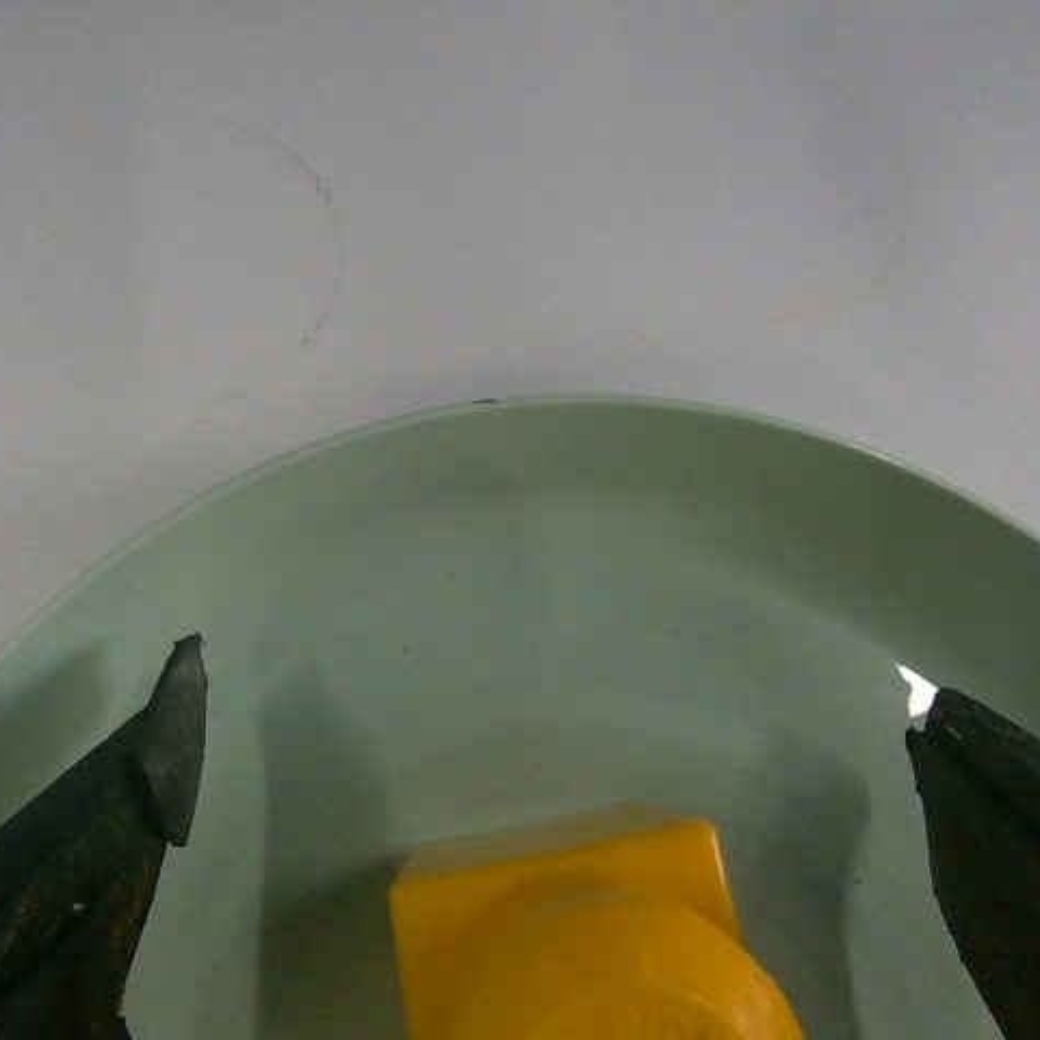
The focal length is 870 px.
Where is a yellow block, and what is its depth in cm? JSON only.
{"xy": [575, 934], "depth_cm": 7.7}
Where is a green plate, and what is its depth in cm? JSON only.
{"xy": [521, 544], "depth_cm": 11.9}
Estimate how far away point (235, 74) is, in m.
0.15
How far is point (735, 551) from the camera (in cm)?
11.8
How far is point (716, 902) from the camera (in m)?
0.09
